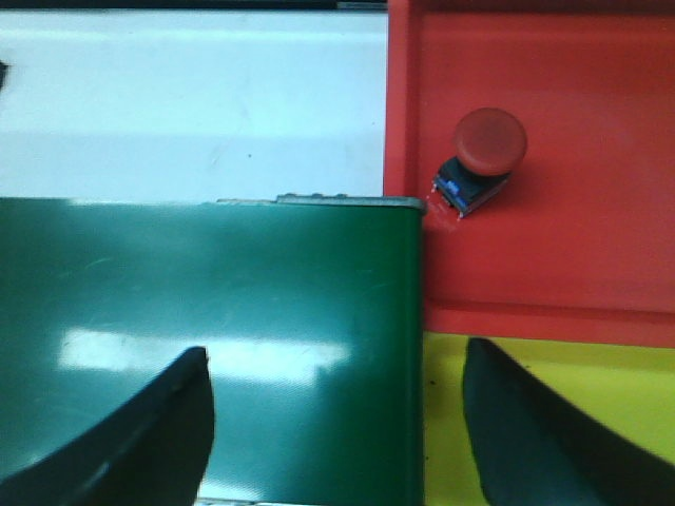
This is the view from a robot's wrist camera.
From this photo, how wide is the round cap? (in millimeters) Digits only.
37

